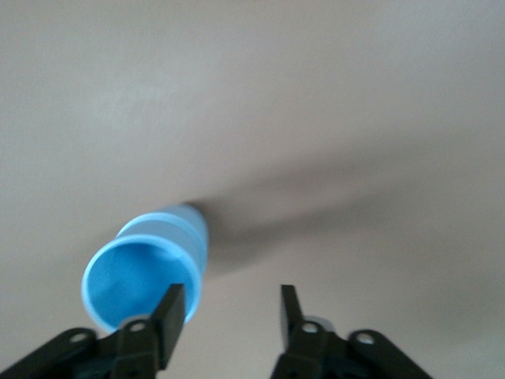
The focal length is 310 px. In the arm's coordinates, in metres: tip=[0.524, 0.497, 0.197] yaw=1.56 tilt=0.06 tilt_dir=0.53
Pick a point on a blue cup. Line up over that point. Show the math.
Blue cup: at (137, 278)
Spot straight below the gripper: (238, 213)
Error right in the picture ≈ -0.095 m
Error up in the picture ≈ -0.040 m
Picture right, in the arm's axes = (cos(yaw), sin(yaw)) = (cos(1.56), sin(1.56)) = (0.011, 1.000)
Picture up, in the arm's axes = (-sin(yaw), cos(yaw)) = (-1.000, 0.011)
Move = error right × picture right + error up × picture up = -0.095 × (0.011, 1.000) + (-0.040) × (-1.000, 0.011) = (0.039, -0.095) m
Goal = tip + move = (0.524, 0.497) + (0.039, -0.095) = (0.563, 0.402) m
Distance to move = √(0.039² + (-0.095)²) = 0.103 m
Lined up before the move (within 0.02 m)? 0.103 ≥ 0.02, so no
